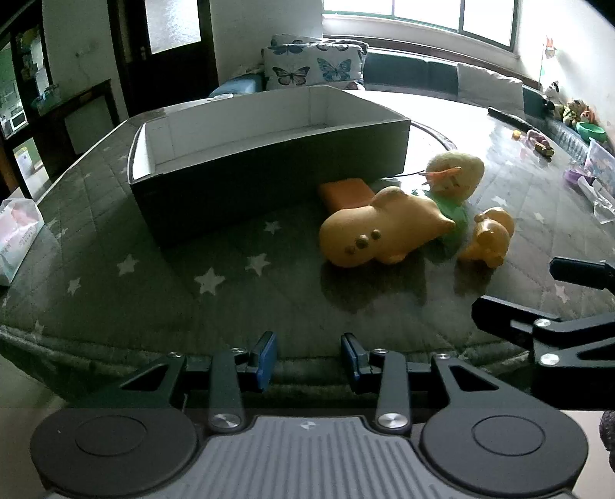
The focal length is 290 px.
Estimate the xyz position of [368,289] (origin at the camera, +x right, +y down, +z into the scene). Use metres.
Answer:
(0.042, 0.014, 0.200)

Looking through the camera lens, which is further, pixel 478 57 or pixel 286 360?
pixel 478 57

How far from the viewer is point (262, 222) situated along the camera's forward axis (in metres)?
0.253

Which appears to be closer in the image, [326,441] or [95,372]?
[326,441]

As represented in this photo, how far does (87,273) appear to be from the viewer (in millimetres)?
215

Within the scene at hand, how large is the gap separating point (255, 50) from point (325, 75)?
613mm

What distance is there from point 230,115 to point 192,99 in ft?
7.014

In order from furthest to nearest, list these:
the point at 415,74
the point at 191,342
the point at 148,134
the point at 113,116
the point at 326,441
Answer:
the point at 113,116 > the point at 415,74 > the point at 148,134 > the point at 191,342 > the point at 326,441

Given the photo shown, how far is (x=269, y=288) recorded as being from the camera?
20.2cm

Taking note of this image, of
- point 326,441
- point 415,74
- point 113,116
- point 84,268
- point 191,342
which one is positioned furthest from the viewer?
point 113,116

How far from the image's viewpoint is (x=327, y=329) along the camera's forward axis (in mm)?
179

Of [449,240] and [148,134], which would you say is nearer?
[449,240]

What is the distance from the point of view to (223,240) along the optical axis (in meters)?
0.237

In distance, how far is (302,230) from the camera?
243mm

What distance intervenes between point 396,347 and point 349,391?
42mm

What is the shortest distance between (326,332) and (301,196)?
5.56 inches

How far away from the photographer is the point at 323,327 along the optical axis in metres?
0.181

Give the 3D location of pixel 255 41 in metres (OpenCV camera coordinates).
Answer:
(-0.366, -1.574, 1.477)

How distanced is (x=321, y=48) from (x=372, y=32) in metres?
1.021

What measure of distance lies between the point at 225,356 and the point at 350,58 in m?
1.821

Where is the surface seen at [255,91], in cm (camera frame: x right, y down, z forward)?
(-29.4, -97.6, 131.9)

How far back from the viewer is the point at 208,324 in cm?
18.2

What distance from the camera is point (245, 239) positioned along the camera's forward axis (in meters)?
0.237
